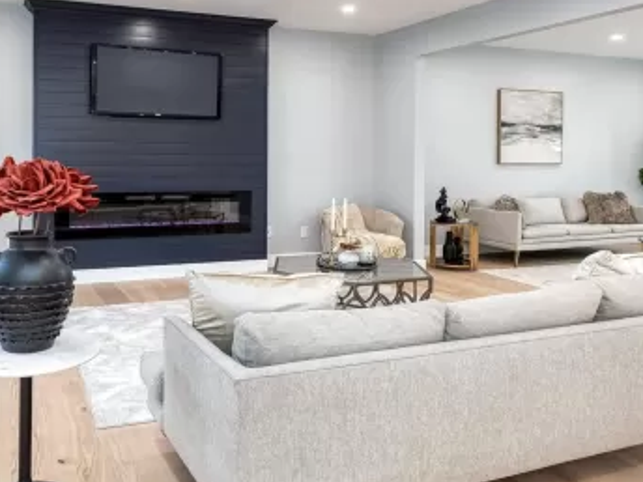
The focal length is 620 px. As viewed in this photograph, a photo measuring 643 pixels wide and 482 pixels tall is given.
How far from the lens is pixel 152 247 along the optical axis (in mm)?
5939

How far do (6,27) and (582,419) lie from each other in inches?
211

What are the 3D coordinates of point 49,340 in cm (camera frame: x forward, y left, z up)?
(190, 86, -32)

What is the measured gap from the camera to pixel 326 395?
1.89 metres

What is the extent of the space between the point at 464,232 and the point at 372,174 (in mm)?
1187

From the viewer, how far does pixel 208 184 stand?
242 inches

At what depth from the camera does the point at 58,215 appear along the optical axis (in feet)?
18.0

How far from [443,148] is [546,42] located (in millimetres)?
1714

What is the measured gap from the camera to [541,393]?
7.70 ft

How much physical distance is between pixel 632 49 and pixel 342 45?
392 cm

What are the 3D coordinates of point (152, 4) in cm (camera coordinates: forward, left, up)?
(539, 157, 219)

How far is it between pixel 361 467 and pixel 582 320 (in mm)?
1082

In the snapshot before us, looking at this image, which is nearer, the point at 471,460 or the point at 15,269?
the point at 15,269

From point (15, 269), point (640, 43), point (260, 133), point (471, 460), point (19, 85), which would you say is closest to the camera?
point (15, 269)

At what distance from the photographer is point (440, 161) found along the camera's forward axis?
7.91 m

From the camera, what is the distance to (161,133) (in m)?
5.84

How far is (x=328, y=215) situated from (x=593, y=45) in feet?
13.5

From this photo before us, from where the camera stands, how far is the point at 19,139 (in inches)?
213

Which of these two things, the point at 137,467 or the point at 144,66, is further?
the point at 144,66

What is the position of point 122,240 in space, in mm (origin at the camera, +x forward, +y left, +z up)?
(5779, 1923, 10)

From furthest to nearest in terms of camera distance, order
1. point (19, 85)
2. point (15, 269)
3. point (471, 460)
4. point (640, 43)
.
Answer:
1. point (640, 43)
2. point (19, 85)
3. point (471, 460)
4. point (15, 269)

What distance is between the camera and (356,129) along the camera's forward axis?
23.9 feet
